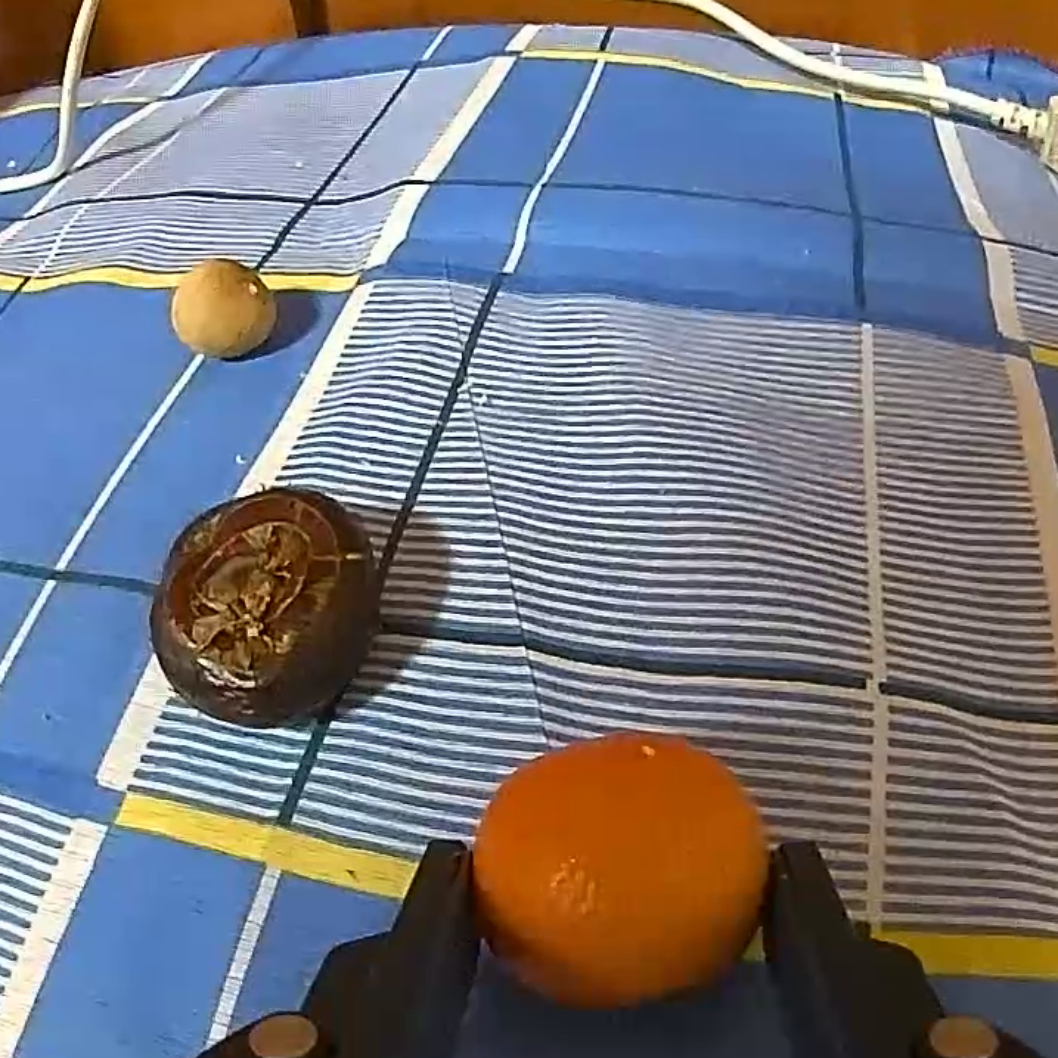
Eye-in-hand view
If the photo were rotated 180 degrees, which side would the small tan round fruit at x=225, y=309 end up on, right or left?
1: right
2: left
1
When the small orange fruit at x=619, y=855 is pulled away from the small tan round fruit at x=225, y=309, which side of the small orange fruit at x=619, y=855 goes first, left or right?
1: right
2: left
1
